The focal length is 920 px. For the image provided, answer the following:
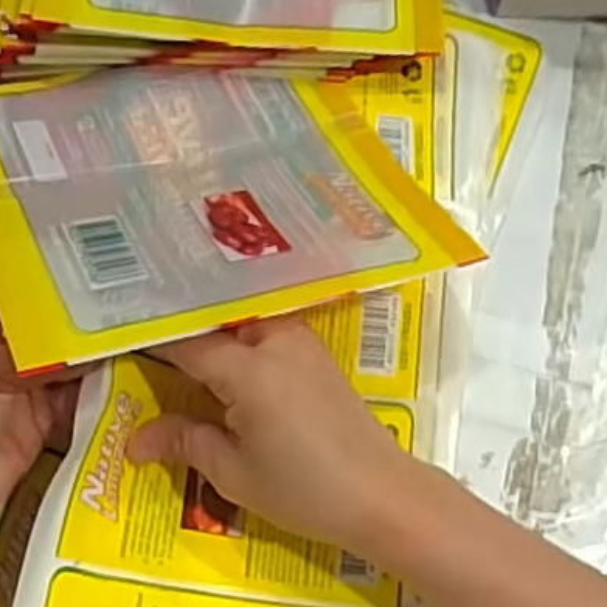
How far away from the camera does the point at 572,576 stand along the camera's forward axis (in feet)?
1.04

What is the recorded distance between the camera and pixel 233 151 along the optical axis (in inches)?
15.55

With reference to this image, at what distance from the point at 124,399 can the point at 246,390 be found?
5.8 cm

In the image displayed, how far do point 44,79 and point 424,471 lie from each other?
0.804ft

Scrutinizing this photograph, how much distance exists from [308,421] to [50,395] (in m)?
0.11

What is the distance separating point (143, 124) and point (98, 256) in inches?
3.55

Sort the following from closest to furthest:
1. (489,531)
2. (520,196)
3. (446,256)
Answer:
1. (489,531)
2. (446,256)
3. (520,196)

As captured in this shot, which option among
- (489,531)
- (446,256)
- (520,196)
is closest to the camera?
(489,531)

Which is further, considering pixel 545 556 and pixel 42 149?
pixel 42 149

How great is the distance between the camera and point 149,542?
346mm

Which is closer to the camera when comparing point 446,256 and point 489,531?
point 489,531

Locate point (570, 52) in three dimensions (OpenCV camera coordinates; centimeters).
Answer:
(12.2, -11.5, 44.5)

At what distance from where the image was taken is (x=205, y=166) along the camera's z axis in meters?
0.39

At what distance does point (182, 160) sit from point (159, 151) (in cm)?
1.1

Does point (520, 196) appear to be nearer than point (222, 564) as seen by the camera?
No

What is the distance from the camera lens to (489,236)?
0.41m

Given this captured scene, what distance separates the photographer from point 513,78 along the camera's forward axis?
0.44 meters

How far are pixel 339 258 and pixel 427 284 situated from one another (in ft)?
0.23

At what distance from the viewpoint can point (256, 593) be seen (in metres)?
0.35

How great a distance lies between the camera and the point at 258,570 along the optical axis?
0.36 meters

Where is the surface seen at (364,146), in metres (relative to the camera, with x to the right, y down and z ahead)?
(0.025, -0.066, 0.402)

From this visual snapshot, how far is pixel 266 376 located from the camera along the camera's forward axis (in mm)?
311

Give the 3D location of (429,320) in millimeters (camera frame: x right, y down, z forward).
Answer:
(53, 8, 397)
